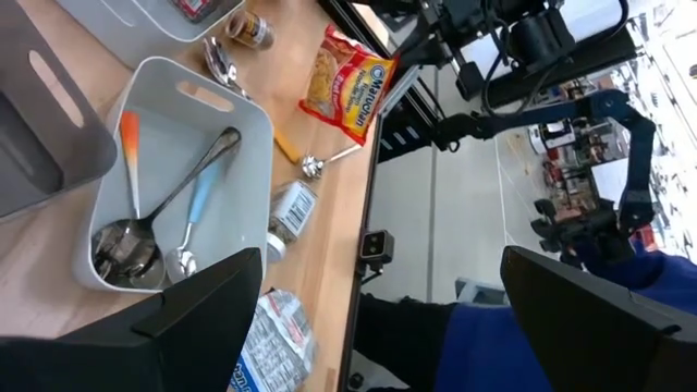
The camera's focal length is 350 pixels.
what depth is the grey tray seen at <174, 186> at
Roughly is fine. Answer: 14 in
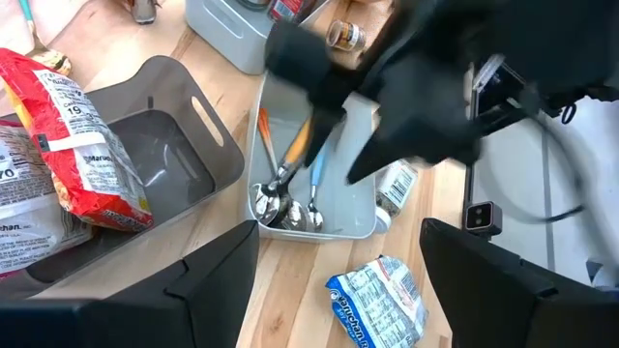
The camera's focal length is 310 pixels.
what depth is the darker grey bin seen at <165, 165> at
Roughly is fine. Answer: 13 in
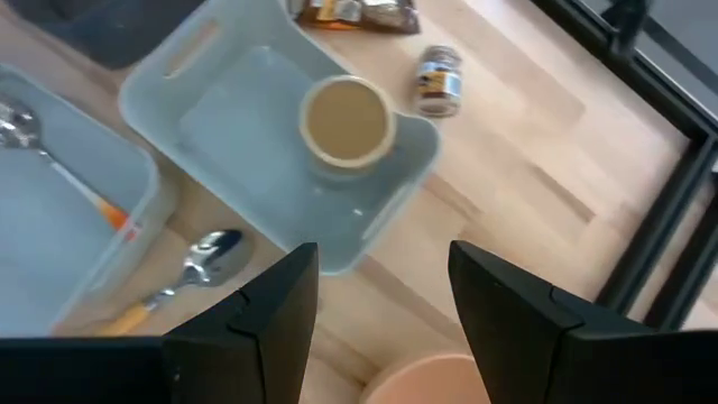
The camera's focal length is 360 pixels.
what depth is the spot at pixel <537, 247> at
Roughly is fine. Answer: 14 in
